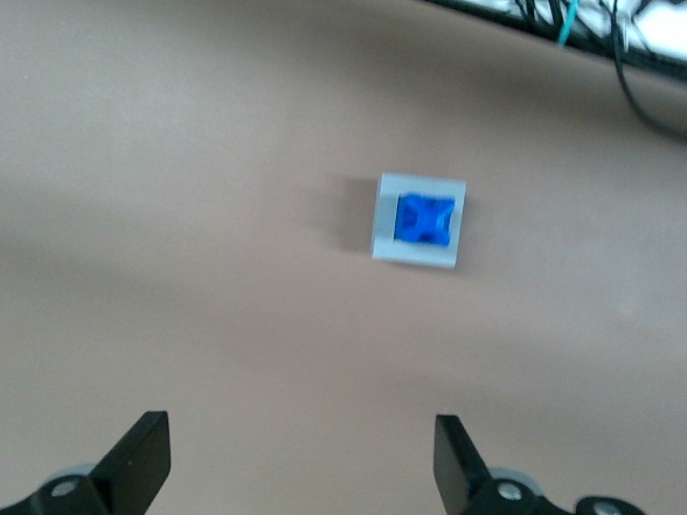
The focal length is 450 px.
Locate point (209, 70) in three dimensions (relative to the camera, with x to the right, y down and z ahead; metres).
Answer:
(-0.164, -0.230, 0.548)

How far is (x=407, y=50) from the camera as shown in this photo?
1.788ft

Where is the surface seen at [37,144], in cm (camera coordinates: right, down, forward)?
(-38.5, -14.3, 55.7)

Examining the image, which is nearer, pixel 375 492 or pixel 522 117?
pixel 522 117

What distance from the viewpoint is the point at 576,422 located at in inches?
23.16

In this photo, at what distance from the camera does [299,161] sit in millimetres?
559

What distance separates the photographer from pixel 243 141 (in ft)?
1.83

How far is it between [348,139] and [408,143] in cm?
7.4

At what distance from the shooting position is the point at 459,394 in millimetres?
586

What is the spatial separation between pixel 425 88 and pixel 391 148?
0.08 meters

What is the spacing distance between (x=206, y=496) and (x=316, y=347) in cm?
25.6

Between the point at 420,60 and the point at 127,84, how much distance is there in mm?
360

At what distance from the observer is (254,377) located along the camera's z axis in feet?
1.92

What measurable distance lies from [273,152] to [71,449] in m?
0.48

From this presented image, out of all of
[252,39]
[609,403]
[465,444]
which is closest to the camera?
[465,444]

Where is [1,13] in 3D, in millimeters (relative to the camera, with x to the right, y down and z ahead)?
(-418, -299, 542)

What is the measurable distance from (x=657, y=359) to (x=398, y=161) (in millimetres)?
420

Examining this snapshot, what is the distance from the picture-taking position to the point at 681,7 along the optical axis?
54.0 cm

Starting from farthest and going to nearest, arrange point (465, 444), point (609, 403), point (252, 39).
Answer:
point (609, 403)
point (252, 39)
point (465, 444)

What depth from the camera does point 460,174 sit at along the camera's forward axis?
0.56 m

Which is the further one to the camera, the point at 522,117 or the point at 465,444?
the point at 522,117

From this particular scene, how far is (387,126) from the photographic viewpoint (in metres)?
0.55
